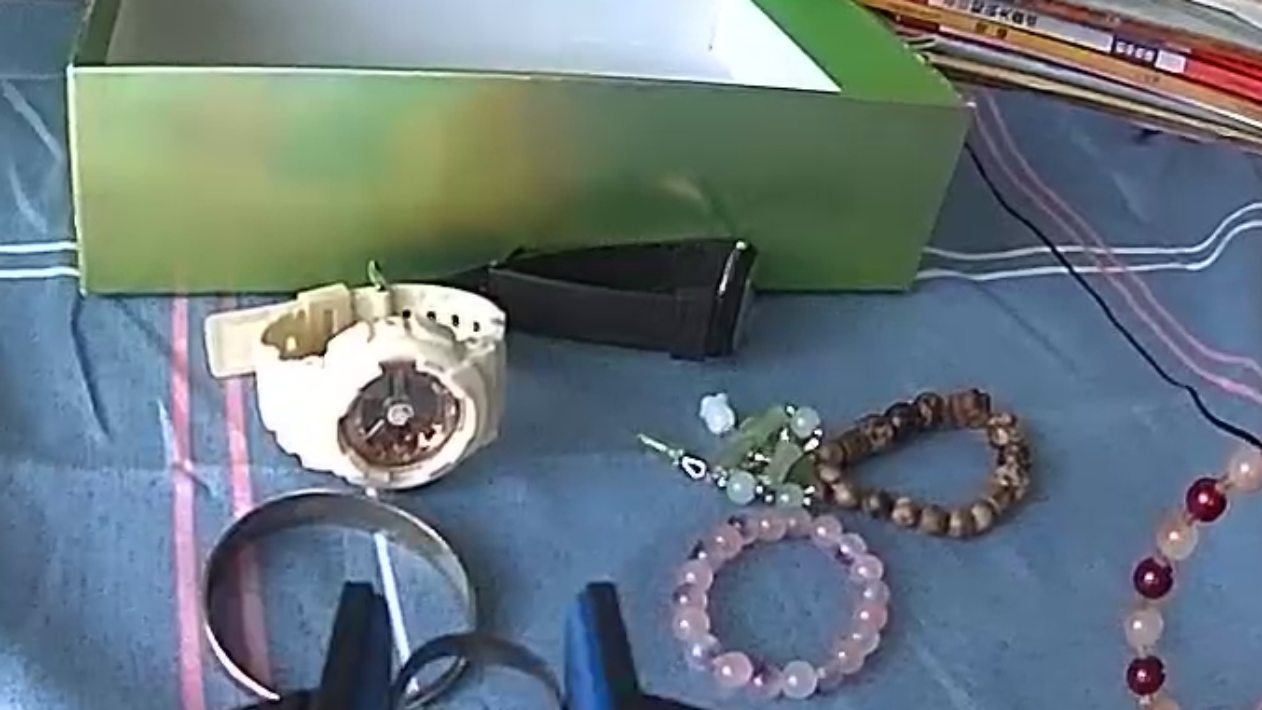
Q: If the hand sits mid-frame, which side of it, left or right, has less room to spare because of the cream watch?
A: left
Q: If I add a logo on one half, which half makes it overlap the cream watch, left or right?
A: left
